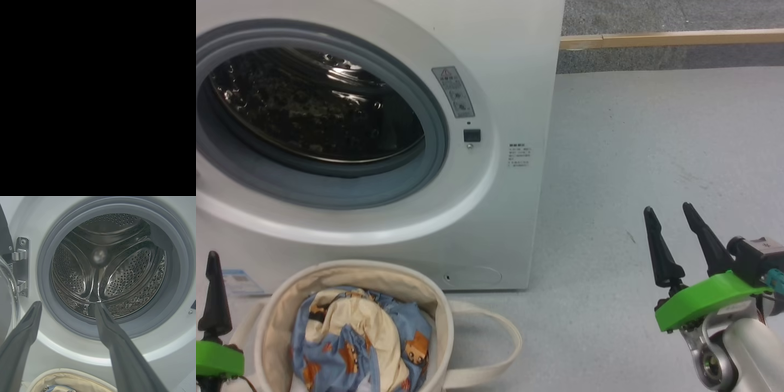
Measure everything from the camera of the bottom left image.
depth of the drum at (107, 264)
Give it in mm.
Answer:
674 millimetres, roughly.
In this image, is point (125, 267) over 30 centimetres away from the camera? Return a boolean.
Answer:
True
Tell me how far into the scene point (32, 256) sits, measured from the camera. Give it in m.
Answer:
Roughly 0.269 metres.
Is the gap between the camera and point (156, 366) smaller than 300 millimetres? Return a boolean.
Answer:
False
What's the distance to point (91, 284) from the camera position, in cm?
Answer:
Close to 73.0 centimetres.
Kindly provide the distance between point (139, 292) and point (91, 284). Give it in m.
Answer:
Straight line: 0.233 metres.
